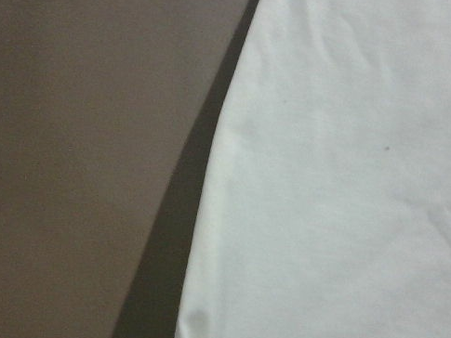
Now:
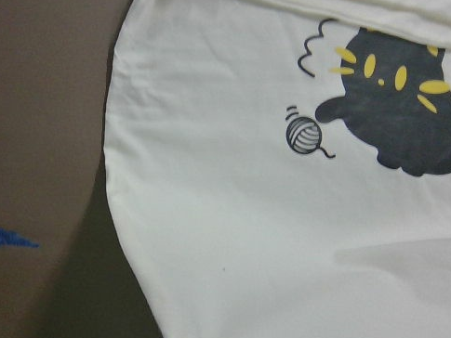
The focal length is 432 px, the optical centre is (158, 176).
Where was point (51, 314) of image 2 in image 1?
out of view
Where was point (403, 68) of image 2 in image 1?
out of view
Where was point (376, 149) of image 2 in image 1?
out of view
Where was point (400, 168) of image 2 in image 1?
out of view
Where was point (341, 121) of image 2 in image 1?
out of view
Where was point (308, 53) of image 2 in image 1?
out of view
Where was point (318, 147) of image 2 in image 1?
out of view
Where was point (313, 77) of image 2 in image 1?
out of view
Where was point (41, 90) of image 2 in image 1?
[86, 200]
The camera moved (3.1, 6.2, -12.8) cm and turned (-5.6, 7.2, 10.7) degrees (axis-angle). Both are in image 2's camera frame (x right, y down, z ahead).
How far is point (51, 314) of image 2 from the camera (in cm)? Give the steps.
Same point in image 1: out of view, so can't triangulate
Estimated depth ~ 31.3 cm
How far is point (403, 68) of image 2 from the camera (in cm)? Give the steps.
Same point in image 1: out of view, so can't triangulate
Estimated depth ~ 35.0 cm
